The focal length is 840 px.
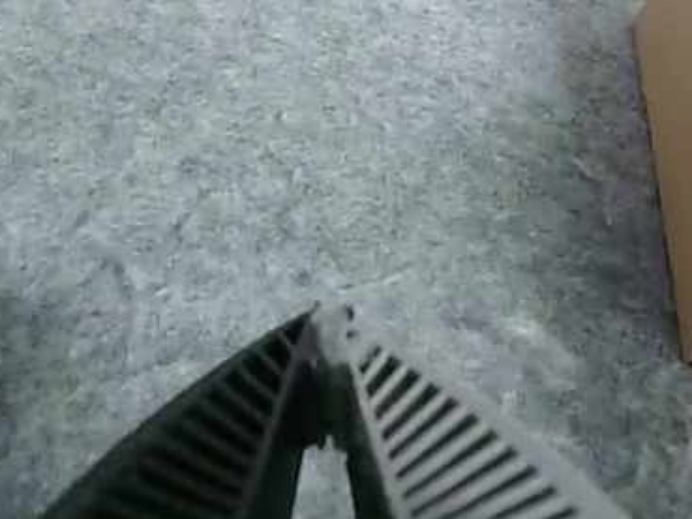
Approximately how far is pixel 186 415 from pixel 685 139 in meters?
0.20

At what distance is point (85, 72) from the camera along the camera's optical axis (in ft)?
0.83

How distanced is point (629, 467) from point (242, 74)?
0.16 m

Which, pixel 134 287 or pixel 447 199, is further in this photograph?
pixel 447 199

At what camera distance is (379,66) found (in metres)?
0.28

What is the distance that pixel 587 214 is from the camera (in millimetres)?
261

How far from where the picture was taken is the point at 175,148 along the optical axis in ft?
0.80

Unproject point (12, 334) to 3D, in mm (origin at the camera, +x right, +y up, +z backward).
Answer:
(-79, -18, -206)

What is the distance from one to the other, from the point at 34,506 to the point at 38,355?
1.39 inches

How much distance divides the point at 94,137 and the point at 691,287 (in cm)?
17.4

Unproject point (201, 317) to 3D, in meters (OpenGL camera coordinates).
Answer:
(-0.037, -0.015, -0.217)

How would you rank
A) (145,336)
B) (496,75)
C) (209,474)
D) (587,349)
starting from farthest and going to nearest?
(496,75) > (587,349) > (145,336) > (209,474)

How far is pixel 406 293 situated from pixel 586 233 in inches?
2.53

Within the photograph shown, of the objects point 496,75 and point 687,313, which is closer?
point 687,313

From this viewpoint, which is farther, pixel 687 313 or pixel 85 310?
pixel 687 313

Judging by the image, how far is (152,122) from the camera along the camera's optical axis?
24.7 cm

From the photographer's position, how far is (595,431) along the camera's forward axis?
0.22m

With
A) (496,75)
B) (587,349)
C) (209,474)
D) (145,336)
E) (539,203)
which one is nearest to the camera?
(209,474)

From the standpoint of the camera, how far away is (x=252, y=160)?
24.7cm

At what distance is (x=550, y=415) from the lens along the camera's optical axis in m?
0.22

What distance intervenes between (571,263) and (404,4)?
0.11 m

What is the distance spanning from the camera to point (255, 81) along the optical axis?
0.26 m

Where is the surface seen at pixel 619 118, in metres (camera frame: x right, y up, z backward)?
(0.095, 0.049, -0.287)
